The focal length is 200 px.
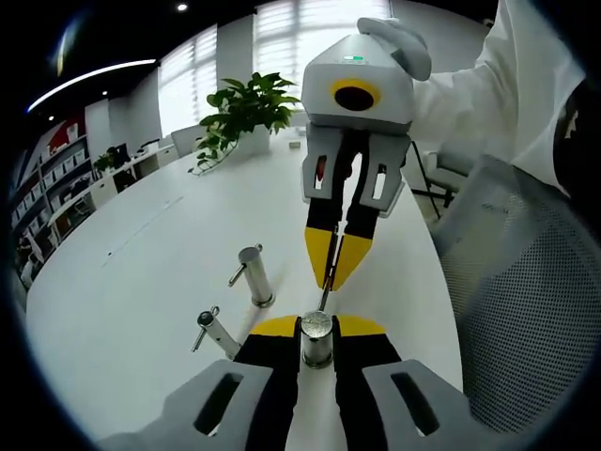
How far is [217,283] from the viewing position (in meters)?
0.21

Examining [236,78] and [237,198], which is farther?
[236,78]

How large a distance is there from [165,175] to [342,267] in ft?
3.00

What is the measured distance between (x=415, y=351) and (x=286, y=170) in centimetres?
53.5

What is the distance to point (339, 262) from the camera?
142 millimetres

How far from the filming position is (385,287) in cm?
20.8

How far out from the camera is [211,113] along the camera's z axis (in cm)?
239.5

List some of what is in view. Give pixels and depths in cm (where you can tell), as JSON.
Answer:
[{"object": "mesh chair", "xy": [526, 310]}, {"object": "white sleeve", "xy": [512, 85]}, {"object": "thin cotter pin", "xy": [324, 294]}, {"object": "white table", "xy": [142, 281]}, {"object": "upright metal pin", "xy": [317, 344], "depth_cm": 11.1}, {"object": "potted plant", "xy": [245, 107], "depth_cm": 60.7}]

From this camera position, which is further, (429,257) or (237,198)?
(237,198)

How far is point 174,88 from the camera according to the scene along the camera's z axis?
2222 mm

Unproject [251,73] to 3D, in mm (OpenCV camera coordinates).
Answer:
(-811, -2031, 1912)

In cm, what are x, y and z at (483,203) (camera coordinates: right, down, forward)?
(23.1, -3.6, 19.6)

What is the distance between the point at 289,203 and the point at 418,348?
322 mm

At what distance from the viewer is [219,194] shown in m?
0.43

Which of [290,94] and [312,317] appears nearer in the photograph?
[312,317]

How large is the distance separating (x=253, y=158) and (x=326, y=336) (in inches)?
29.49

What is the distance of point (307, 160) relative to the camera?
0.15 m

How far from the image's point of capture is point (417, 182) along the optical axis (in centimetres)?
216.2
